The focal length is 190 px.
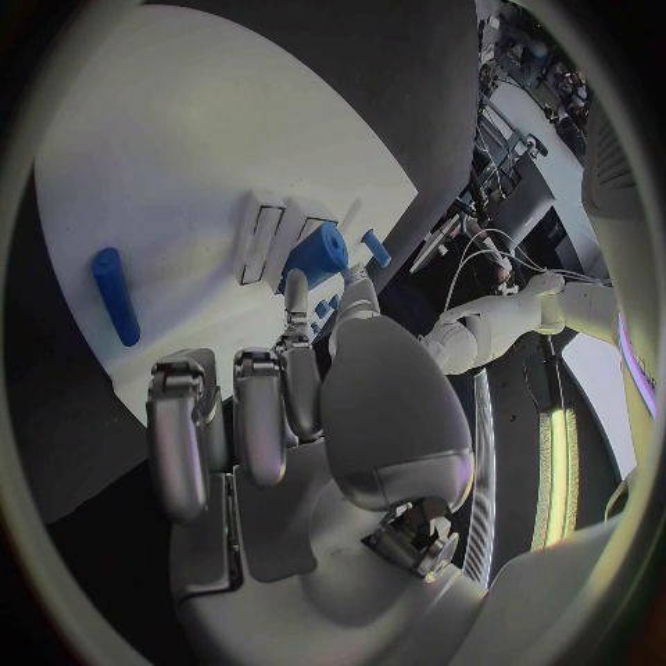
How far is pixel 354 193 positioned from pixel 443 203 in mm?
436

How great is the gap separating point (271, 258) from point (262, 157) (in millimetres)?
59

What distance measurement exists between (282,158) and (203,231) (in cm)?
5.6

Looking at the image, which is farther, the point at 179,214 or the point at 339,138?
the point at 339,138

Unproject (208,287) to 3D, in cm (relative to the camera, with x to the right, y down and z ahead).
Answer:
(-8.7, -2.5, 11.8)

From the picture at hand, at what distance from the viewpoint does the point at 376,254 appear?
21.9 centimetres

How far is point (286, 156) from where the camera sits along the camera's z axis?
0.09m

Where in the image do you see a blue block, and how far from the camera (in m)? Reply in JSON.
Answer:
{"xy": [317, 255], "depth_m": 0.121}

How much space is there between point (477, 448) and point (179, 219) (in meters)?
3.04

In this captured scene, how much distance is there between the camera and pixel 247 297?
162 millimetres

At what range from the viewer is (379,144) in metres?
0.12

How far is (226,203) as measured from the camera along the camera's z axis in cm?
8.6

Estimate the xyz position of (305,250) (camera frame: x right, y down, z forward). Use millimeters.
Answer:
(-15, -45, 124)

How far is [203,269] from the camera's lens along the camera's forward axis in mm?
104

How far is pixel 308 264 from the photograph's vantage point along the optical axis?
0.13m

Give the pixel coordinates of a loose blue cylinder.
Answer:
(117, 296)

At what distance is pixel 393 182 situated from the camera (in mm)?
184

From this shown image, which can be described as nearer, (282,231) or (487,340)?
(282,231)

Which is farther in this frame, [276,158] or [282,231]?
[282,231]
